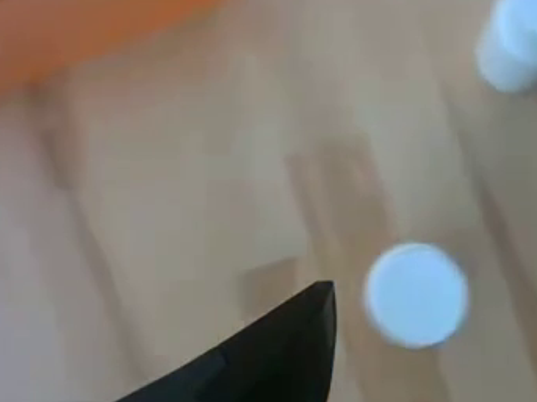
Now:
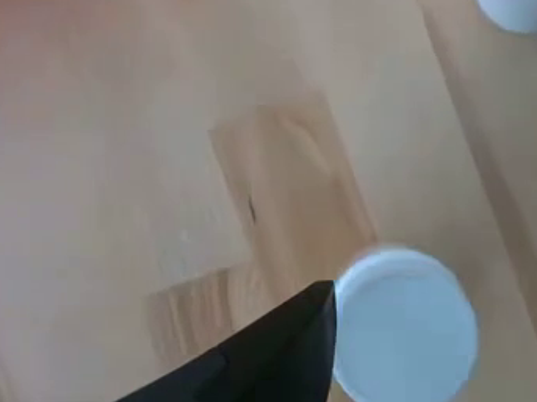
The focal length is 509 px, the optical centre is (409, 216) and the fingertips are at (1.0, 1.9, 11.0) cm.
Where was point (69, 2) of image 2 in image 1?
[194, 71]
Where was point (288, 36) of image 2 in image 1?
[343, 95]
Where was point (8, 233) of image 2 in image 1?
[142, 229]
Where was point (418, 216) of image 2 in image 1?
[431, 222]
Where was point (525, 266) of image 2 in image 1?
[508, 260]
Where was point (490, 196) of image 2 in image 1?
[484, 210]
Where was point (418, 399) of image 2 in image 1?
[423, 337]
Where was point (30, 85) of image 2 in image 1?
[163, 127]
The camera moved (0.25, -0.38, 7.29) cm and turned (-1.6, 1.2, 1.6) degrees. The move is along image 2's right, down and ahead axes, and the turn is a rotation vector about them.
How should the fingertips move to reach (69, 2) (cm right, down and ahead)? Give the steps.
Match in image 1: (194, 71)
Lens distortion: small
Without the rotation = (194, 71) rotated by (1.6, -1.2, -1.6) degrees = (175, 60)
Disparity in x = 175 - 69 = 106 px
Pixels from centre = 175 - 409 = -234 px
Depth = (focal length * move right - pixels from centre * move ahead) / disparity = (509 * 0.25 - (-234) * 7.29) / 106 = (127.25 - (-1705.86)) / 106 = 1833.11 / 106 = 17.3 cm
Right of the camera: about -11.7 cm
Down from the camera: about -7.4 cm
From the fingertips = (right, down, depth) - fingertips = (-11.7, -7.4, 17.3) - (1.0, 1.9, 11.0) = (-12.7, -9.3, 6.3) cm
Between the fingers? no
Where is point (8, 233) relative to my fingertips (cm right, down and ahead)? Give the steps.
Match in image 1: (142, 229)
Lens distortion: small
Without the rotation = (142, 229) rotated by (1.6, -1.2, -1.6) degrees = (129, 223)
Disparity in x = 129 - 8 = 121 px
Pixels from centre = 129 - 409 = -280 px
Depth = (focal length * move right - pixels from centre * move ahead) / disparity = (509 * 0.25 - (-280) * 7.29) / 121 = (127.25 - (-2041.2)) / 121 = 2168.45 / 121 = 17.9 cm
Right of the camera: about -14.3 cm
Down from the camera: about 0.6 cm
From the fingertips = (right, down, depth) - fingertips = (-14.3, 0.6, 17.9) - (1.0, 1.9, 11.0) = (-15.3, -1.3, 6.9) cm
Between the fingers? no
